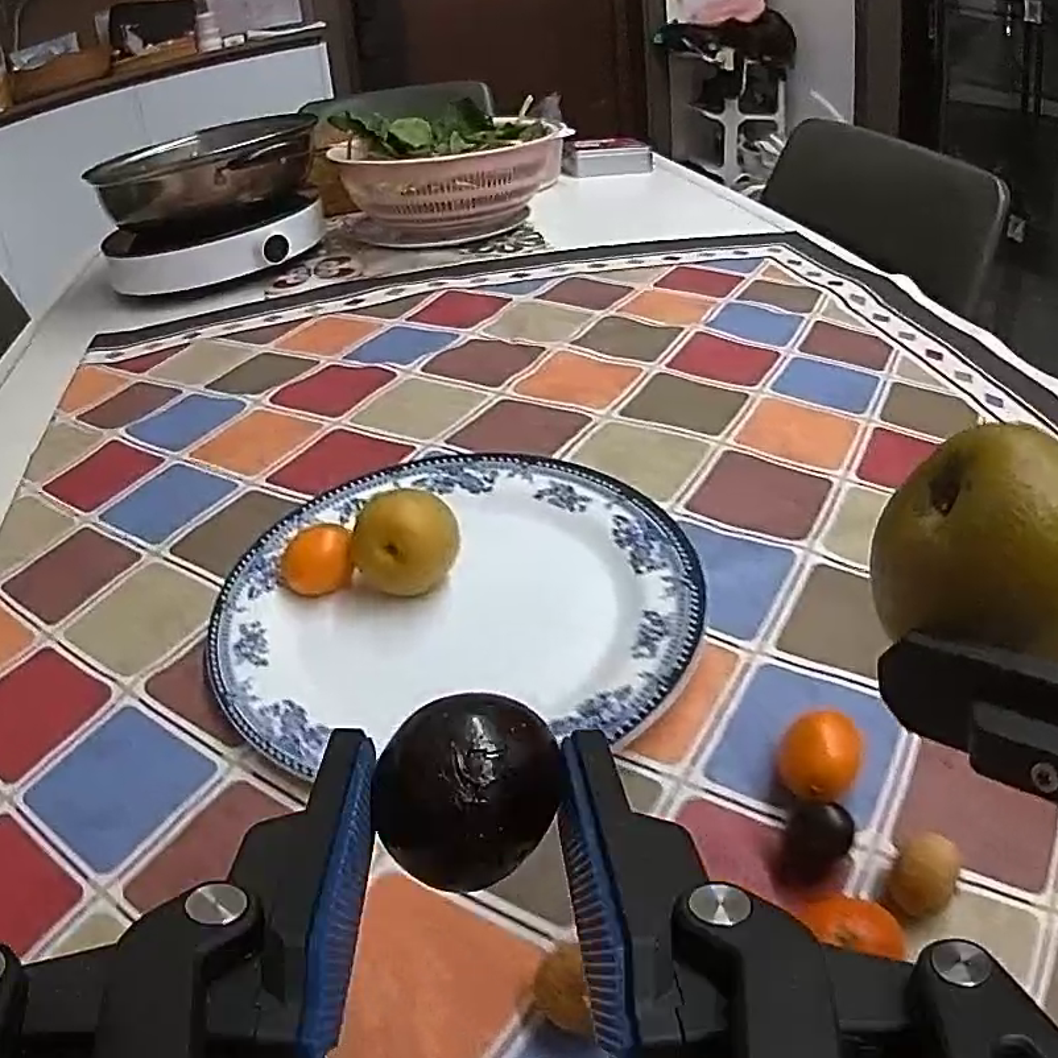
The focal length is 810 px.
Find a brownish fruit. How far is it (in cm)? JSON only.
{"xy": [999, 541], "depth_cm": 10.6}
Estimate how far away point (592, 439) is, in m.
0.472
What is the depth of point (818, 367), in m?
0.526
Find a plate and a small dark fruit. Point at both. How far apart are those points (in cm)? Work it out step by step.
Plate: pixel (566, 607), depth ≈ 35.6 cm
Small dark fruit: pixel (471, 780), depth ≈ 10.3 cm
Difference in the image plane ≈ 4.4 cm
Depth difference = 35.6 - 10.3 = 25.3 cm
Distance = sqrt(difference in the image plane^2 + depth difference^2) = sqrt(4.4^2 + 25.3^2) = 25.7 cm
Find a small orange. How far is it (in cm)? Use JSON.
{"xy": [822, 744], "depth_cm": 25.3}
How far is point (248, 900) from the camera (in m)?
0.079
